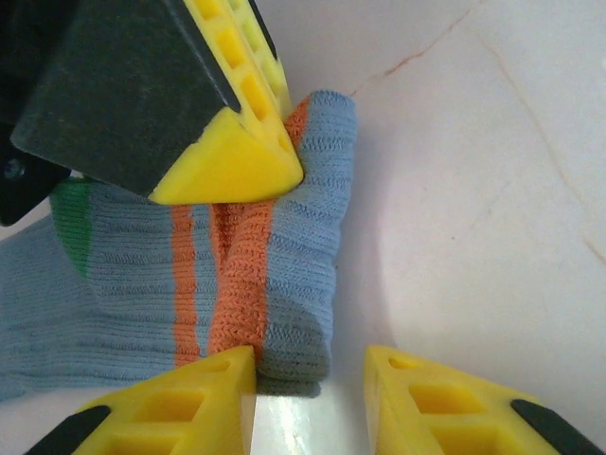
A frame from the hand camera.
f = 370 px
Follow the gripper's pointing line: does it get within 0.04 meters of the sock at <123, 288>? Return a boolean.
False
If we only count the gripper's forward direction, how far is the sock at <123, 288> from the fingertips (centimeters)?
5.1
